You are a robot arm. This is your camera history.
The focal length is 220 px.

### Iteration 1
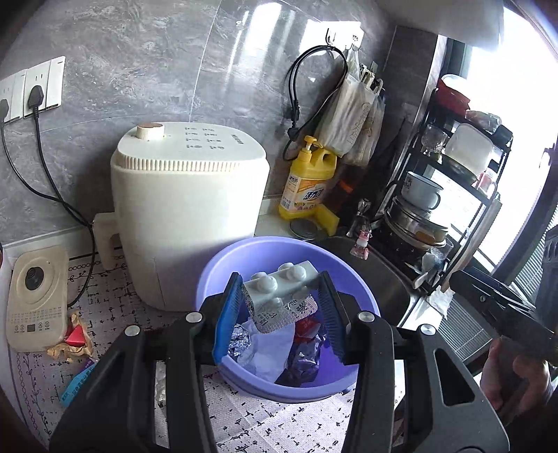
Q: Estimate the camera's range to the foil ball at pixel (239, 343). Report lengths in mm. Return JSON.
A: {"estimate_mm": 234}

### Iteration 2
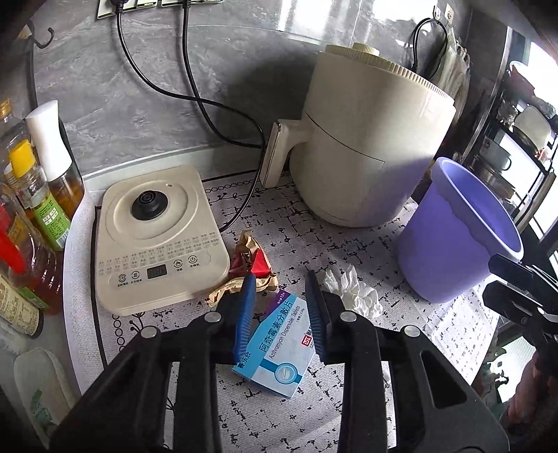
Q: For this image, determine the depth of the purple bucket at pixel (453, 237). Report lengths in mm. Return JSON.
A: {"estimate_mm": 189}
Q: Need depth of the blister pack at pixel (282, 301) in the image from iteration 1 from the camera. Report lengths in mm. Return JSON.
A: {"estimate_mm": 111}
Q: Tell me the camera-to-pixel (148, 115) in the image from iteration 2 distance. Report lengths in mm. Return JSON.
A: {"estimate_mm": 253}
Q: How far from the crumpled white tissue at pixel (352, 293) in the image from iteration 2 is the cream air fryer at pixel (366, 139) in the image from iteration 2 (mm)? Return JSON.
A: {"estimate_mm": 185}
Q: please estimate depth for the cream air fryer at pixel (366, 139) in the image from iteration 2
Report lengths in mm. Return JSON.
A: {"estimate_mm": 223}
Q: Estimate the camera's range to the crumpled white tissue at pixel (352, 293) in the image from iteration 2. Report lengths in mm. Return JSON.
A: {"estimate_mm": 244}
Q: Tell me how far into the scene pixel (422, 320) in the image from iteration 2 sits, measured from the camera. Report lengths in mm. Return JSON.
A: {"estimate_mm": 241}
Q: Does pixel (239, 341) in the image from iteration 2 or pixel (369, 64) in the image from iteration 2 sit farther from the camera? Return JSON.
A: {"estimate": "pixel (369, 64) in the image from iteration 2"}
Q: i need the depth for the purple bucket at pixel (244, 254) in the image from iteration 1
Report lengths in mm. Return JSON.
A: {"estimate_mm": 249}
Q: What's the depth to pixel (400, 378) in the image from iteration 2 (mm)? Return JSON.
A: {"estimate_mm": 47}
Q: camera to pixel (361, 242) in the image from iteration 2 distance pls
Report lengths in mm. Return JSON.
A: {"estimate_mm": 326}
